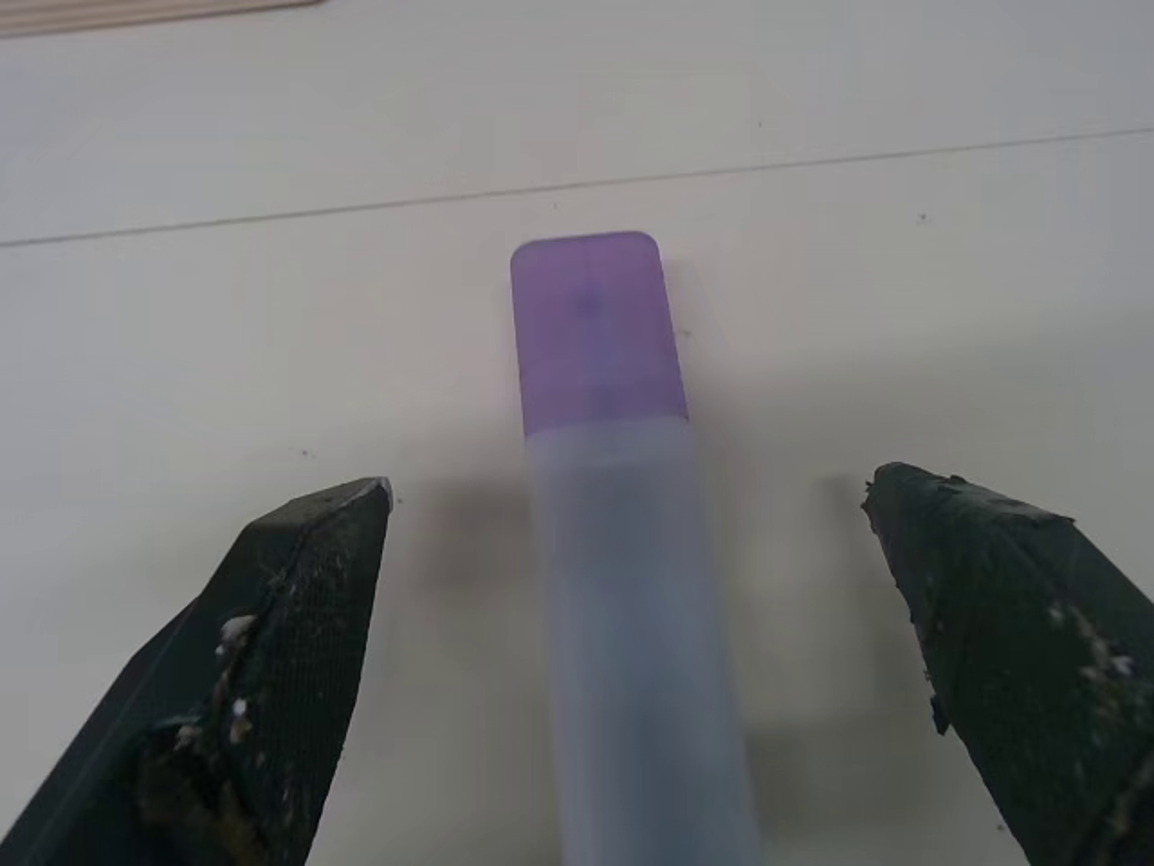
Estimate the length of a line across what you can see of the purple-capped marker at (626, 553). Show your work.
Actual size ≈ 2.7 cm
Opposite edges: (539, 562), (711, 546)
Apparent size = √((711 - 539)² + (562 - 546)²) = 173 px
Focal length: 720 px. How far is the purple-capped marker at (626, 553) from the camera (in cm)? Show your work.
Depth = focal length · actual size / apparent size = 720 · 2.7 / 173 = 11.2 cm
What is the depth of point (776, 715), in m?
0.106
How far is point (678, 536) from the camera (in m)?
0.110
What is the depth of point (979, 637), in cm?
7.5
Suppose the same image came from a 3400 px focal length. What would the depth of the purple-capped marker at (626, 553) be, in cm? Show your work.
Depth = focal length · actual size / apparent size = 3400 · 2.7 / 173 = 53.1 cm
